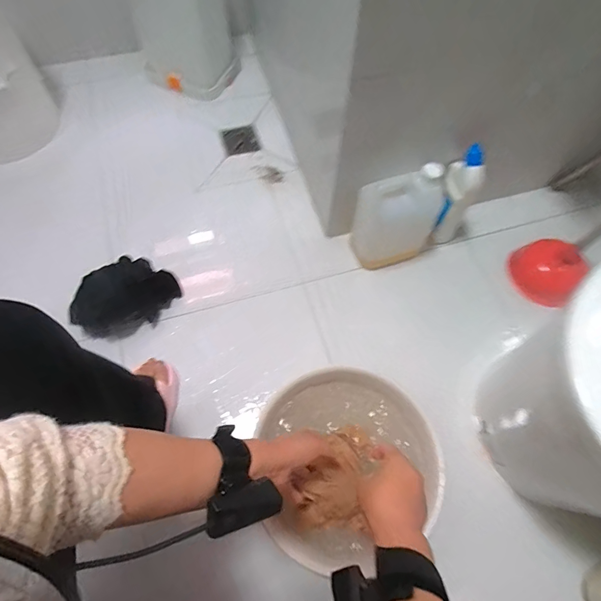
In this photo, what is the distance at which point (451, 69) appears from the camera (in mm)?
677

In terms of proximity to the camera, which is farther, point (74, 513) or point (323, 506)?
point (323, 506)

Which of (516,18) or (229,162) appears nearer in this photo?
(516,18)

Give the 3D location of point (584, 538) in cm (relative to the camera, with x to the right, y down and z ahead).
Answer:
(49.5, 41.3, 68.6)

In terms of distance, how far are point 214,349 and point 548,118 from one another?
32.36 inches

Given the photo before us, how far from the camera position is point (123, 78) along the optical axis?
1126mm

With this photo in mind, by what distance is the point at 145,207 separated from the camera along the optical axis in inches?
41.37

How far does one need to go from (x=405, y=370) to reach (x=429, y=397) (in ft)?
0.24

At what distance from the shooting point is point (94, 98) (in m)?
1.10

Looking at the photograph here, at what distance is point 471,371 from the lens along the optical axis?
81.5 centimetres

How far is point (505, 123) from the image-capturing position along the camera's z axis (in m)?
0.78

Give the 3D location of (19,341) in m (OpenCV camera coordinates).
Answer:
(-0.291, 0.043, 0.409)

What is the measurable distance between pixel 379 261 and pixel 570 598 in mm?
678

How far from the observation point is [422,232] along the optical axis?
2.668 feet

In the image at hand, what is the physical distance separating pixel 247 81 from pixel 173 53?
213 millimetres

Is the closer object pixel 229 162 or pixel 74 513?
pixel 74 513

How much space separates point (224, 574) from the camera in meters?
0.68

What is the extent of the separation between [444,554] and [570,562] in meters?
0.21

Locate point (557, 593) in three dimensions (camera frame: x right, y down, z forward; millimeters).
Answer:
(438, 499, 671)

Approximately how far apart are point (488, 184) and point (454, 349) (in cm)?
38.3

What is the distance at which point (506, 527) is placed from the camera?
749 mm

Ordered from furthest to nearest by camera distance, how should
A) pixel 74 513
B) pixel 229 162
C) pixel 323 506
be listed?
pixel 229 162 → pixel 323 506 → pixel 74 513

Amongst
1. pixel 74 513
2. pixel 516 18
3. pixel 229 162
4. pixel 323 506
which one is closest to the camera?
pixel 74 513
